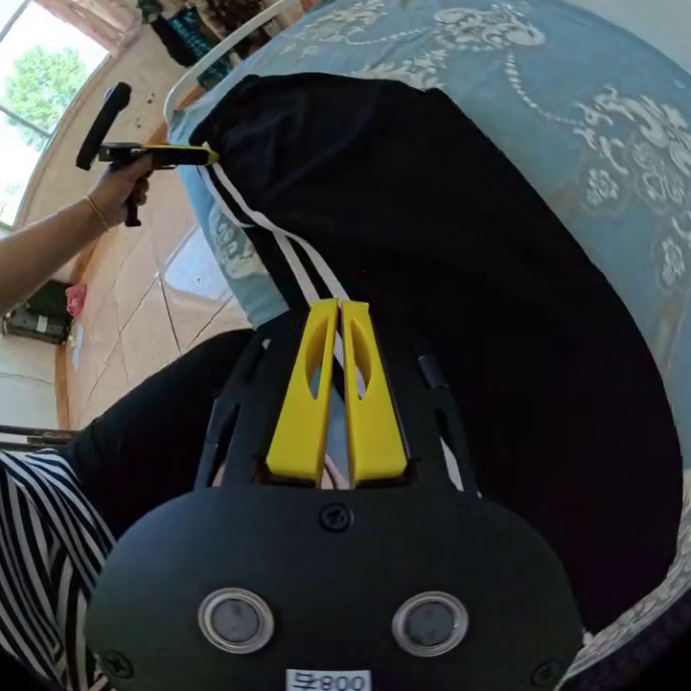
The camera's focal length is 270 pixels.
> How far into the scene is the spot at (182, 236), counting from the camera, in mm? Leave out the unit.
1443
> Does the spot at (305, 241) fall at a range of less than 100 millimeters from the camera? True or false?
false
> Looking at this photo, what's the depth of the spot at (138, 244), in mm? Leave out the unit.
1725
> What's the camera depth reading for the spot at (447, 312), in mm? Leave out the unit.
243
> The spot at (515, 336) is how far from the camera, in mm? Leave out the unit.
221
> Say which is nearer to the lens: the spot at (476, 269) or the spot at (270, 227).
spot at (476, 269)
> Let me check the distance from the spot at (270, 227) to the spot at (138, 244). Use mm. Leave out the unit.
2256
